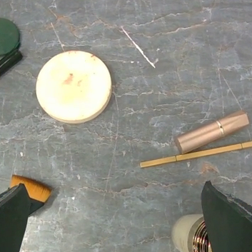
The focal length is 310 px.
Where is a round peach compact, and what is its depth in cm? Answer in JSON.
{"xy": [73, 86], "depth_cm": 35.6}
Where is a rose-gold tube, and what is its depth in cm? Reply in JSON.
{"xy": [211, 132], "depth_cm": 33.1}
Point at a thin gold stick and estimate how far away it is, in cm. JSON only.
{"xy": [208, 152], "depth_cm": 34.0}
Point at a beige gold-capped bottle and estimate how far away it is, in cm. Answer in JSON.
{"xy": [193, 240], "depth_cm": 20.3}
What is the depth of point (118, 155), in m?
0.35
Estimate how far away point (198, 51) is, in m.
0.37
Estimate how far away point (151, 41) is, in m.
0.37
